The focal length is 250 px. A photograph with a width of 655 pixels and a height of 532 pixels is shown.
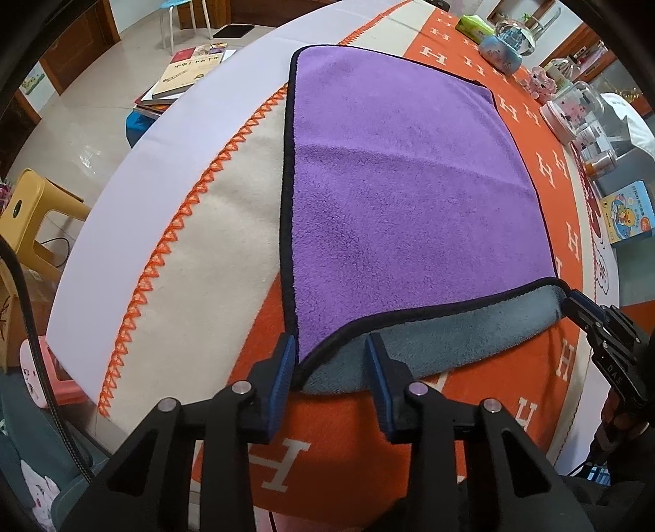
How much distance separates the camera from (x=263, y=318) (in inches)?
5.59

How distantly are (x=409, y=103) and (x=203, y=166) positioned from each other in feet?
0.647

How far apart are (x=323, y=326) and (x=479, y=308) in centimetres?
11.4

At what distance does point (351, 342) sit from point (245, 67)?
267 mm

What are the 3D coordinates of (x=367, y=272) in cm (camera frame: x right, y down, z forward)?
(2.5, -0.3, 15.4)

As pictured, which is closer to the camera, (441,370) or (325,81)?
(441,370)

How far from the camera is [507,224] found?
7.52 inches

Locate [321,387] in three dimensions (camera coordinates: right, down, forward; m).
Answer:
(-0.002, 0.057, 0.122)

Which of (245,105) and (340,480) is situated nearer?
(340,480)

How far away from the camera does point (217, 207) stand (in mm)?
149

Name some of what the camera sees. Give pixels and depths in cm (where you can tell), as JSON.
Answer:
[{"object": "yellow stool", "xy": [29, 216]}, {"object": "purple towel", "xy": [401, 184], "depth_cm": 17.2}, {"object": "orange H-patterned cloth", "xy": [327, 433], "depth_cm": 13.5}]

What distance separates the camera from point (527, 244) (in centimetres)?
19.3

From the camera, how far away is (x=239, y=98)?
0.553ft

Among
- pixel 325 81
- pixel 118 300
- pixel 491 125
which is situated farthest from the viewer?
pixel 491 125

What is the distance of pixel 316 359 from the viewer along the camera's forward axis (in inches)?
4.57

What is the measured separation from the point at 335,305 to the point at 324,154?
0.105 meters

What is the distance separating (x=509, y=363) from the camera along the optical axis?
6.68 inches

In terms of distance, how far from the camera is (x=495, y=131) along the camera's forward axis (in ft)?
0.721
